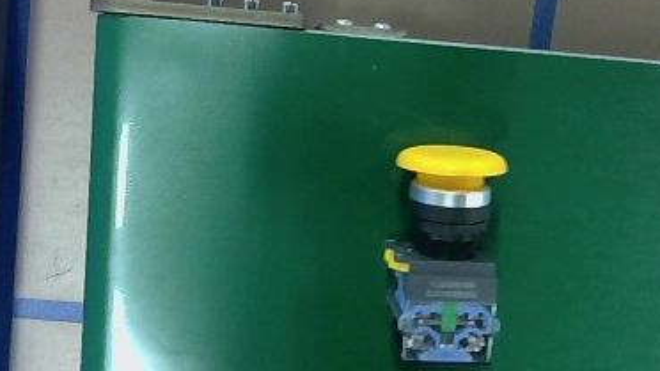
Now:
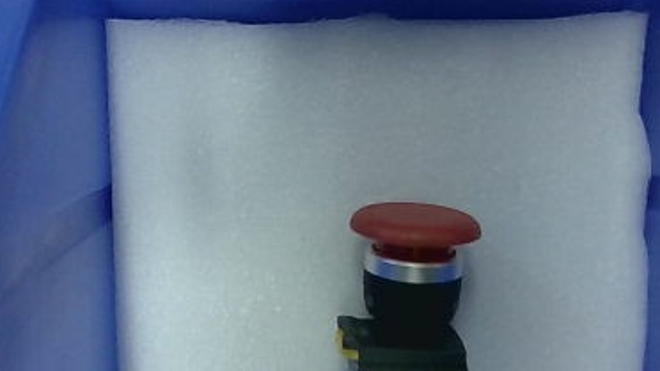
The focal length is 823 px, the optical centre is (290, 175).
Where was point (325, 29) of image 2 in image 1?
out of view
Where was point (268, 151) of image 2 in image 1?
out of view
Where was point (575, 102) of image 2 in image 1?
out of view
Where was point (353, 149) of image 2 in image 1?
out of view
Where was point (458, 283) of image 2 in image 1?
out of view
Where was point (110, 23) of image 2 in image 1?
out of view
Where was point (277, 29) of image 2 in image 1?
out of view
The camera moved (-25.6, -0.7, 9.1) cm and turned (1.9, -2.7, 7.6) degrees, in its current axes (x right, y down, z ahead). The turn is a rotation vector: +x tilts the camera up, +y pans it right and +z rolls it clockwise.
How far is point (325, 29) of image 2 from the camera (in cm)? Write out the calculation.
Same point in image 1: out of view, so can't triangulate
Depth by eye ~ 26.2 cm
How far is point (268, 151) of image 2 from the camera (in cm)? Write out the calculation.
Same point in image 1: out of view, so can't triangulate
Depth by eye ~ 26.5 cm
